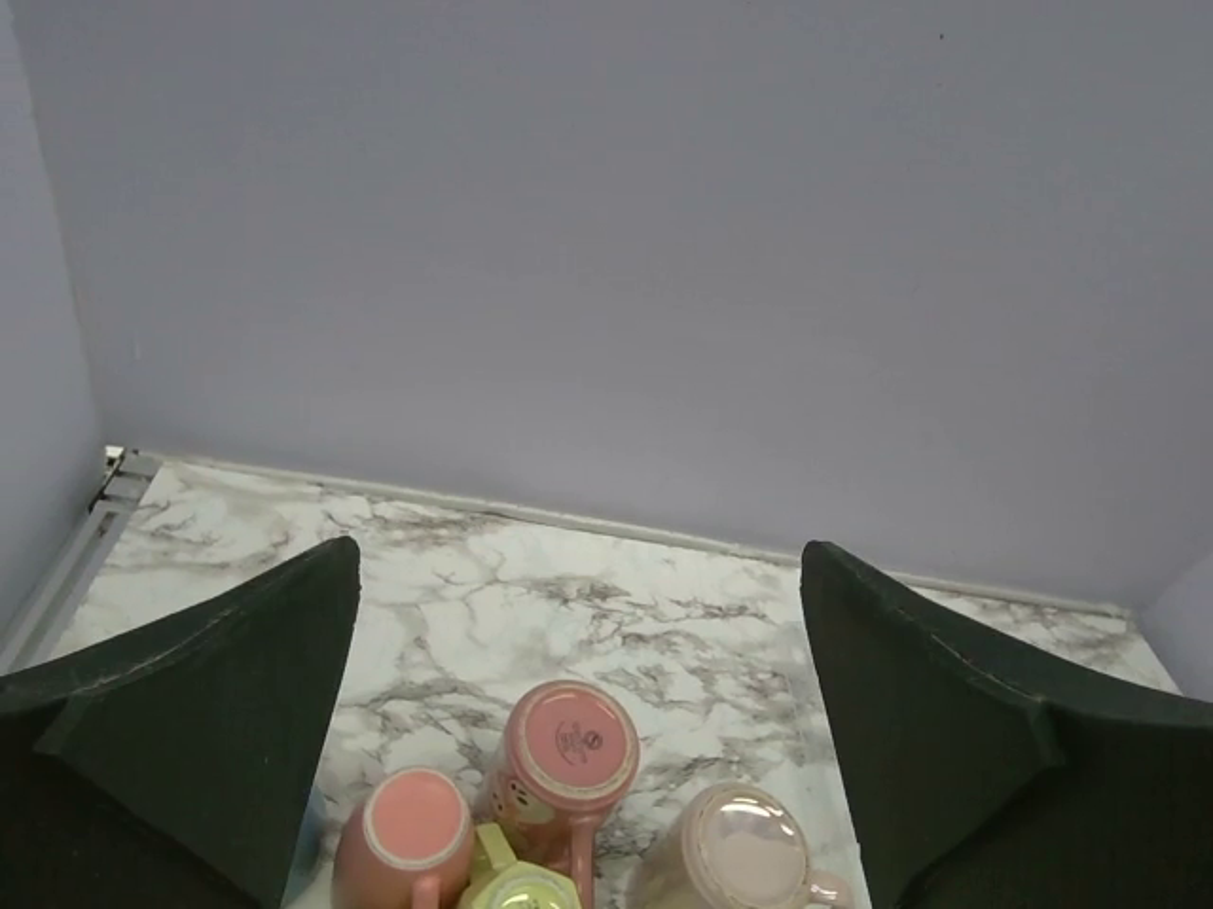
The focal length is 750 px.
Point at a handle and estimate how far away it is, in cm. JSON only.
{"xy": [827, 881], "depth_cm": 45.8}
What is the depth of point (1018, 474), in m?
0.768
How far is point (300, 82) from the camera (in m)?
0.488
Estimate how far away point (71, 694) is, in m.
0.074
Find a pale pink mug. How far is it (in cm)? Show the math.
Position in the image: (565, 762)
Edge pixels: (491, 765), (614, 805)
Apparent span = √((614 - 491)² + (805 - 765)²) = 129 px
Actual span ≈ 8.0 cm
Distance = focal length · actual span / apparent span = 750 · 8.0 / 129 = 46.5 cm
